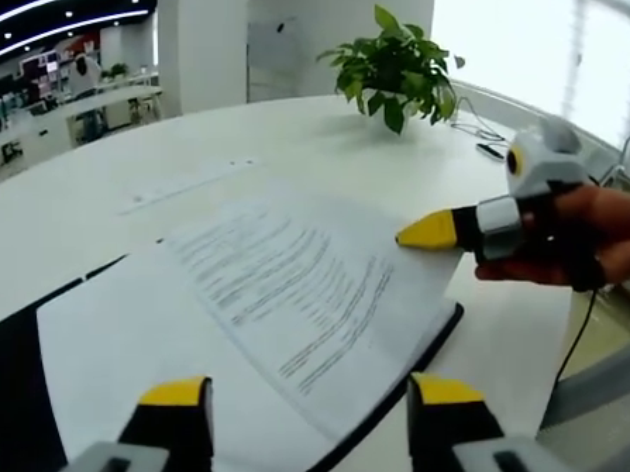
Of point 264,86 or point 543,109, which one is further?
point 264,86

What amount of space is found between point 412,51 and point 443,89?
0.14 meters

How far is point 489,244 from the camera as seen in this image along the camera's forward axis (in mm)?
195

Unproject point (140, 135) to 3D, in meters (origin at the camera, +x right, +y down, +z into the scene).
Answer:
(-0.530, -0.309, 0.756)

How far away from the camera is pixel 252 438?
0.539 ft

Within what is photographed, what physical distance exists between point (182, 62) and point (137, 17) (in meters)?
5.41

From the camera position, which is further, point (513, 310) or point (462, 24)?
point (462, 24)

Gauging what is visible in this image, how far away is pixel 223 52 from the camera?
94.47 inches

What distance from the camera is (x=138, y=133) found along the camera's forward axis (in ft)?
2.57

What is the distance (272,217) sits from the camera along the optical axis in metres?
0.39

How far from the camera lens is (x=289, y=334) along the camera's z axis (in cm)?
24.1

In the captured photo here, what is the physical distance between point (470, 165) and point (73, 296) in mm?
840

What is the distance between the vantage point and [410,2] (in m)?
1.81

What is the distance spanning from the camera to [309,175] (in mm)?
530

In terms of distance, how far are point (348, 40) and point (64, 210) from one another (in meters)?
2.74

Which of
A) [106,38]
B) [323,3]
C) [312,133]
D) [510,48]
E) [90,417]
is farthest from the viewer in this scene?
[106,38]

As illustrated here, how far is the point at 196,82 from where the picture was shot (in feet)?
7.79

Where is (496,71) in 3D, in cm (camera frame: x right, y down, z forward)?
(138.4, -126.0, 168.8)

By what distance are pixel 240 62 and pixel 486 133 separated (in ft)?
8.21

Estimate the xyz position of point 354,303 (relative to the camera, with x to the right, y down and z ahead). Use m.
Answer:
(0.037, 0.063, 0.271)

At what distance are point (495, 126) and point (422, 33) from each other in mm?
972

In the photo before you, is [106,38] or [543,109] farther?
[106,38]

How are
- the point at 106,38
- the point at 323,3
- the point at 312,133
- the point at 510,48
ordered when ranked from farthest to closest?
the point at 106,38
the point at 323,3
the point at 510,48
the point at 312,133
